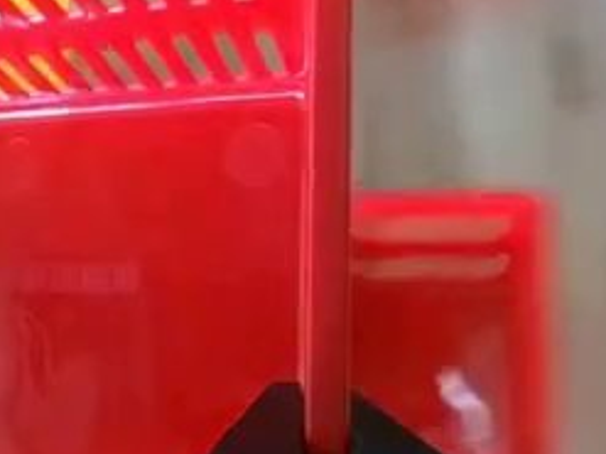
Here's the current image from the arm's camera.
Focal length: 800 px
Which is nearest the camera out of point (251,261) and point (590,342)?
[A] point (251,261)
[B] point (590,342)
A
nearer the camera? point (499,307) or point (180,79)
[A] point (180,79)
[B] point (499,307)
A
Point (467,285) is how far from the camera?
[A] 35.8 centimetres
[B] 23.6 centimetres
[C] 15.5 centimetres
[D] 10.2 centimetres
A
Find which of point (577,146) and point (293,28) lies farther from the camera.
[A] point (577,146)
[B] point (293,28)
A
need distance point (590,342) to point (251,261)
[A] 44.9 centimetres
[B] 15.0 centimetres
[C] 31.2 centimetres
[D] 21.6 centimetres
D
